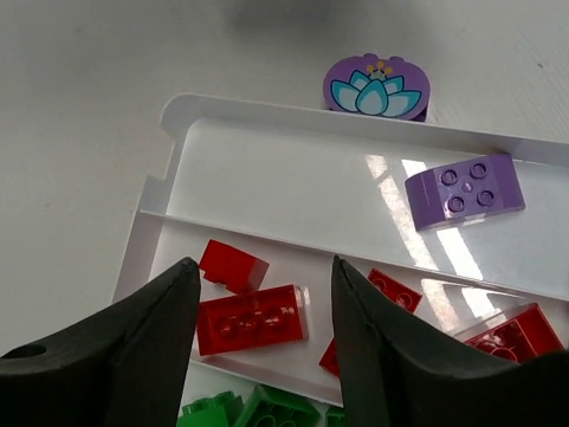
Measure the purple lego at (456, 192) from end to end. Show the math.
Physical size ≈ 6.0 cm
Edge pixels: (410, 202), (517, 179)
Apparent size = √((517 − 410)² + (202 − 179)²) = 109 px
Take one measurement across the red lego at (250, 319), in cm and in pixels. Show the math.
Physical size ≈ 3.1 cm
Edge pixels: (246, 295), (255, 347)
Apparent size = √((255 − 246)² + (347 − 295)²) = 53 px
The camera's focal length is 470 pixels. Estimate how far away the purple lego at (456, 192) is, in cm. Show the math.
Depth = focal length × physical size / apparent size = 470 × 6.0 / 109 = 25.9 cm
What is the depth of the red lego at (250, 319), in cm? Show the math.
Depth = focal length × physical size / apparent size = 470 × 3.1 / 53 = 27.5 cm
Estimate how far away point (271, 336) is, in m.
0.268
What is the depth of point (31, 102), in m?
0.373
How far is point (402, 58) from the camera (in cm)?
27.9
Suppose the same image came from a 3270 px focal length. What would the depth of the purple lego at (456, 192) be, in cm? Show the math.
Depth = focal length × physical size / apparent size = 3270 × 6.0 / 109 = 180.0 cm
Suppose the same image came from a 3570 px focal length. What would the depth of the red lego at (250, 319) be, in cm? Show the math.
Depth = focal length × physical size / apparent size = 3570 × 3.1 / 53 = 208.8 cm
